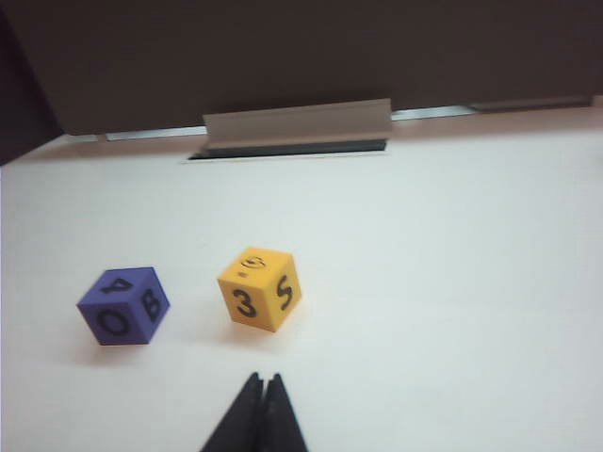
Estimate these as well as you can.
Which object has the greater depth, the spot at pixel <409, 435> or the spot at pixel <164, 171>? the spot at pixel <164, 171>
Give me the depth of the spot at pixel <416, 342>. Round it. 0.34 m
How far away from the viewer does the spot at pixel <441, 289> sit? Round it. 0.38 m
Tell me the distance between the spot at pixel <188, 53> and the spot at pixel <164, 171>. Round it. 0.24 m
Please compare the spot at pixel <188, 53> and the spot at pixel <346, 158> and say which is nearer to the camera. the spot at pixel <346, 158>
